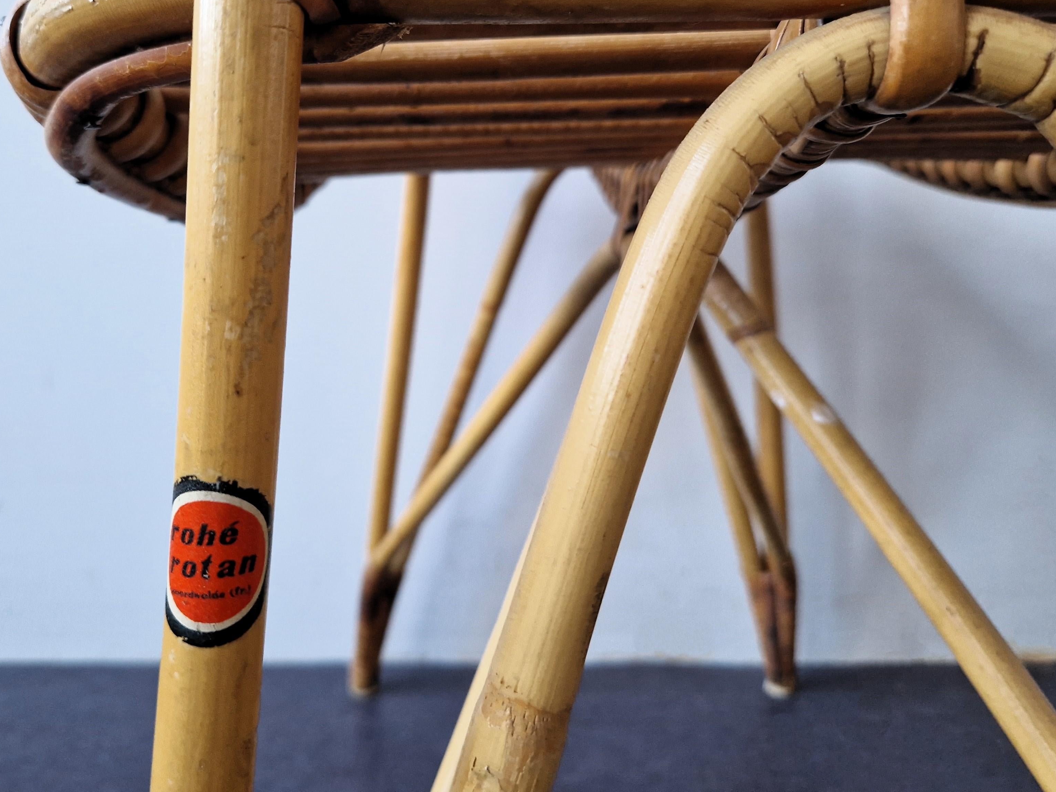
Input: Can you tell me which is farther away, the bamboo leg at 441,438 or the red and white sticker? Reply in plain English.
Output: Seen from the camera, of the bamboo leg at 441,438 and the red and white sticker the further one is the bamboo leg.
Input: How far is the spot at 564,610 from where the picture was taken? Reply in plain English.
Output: The camera is separated from the spot at 564,610 by 11.0 inches.
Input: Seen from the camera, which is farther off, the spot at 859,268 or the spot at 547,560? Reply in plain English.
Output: Of the spot at 859,268 and the spot at 547,560, the one farther from the camera is the spot at 859,268.
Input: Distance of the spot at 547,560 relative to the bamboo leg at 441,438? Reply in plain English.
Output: Between the bamboo leg at 441,438 and the spot at 547,560, the distance is 18.2 inches.
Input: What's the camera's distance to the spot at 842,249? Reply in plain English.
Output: The range from the camera to the spot at 842,249 is 33.6 inches.
